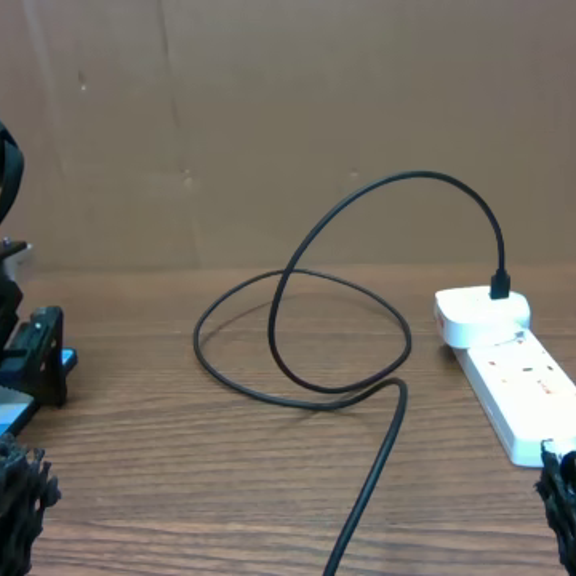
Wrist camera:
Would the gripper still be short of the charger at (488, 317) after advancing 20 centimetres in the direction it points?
Yep
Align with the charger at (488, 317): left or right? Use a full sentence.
For alignment with the charger at (488, 317), the direction of travel is right.
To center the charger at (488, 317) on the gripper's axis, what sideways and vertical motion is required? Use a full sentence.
The sideways and vertical offset from the gripper's axis to the charger at (488, 317) is 14.1 centimetres to the right and 11.8 centimetres down.
